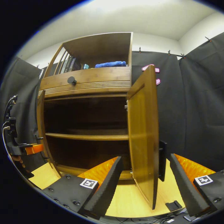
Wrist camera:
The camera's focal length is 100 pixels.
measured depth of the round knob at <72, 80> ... 44.8 cm
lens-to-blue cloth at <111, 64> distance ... 50.9 cm
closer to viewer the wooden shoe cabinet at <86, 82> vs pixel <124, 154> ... the wooden shoe cabinet at <86, 82>
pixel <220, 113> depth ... 44.4 cm
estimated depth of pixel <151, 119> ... 17.5 cm
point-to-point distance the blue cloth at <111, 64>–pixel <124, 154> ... 81.8 cm
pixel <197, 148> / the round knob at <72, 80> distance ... 122.7 cm
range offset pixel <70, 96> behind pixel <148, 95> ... 30.9 cm
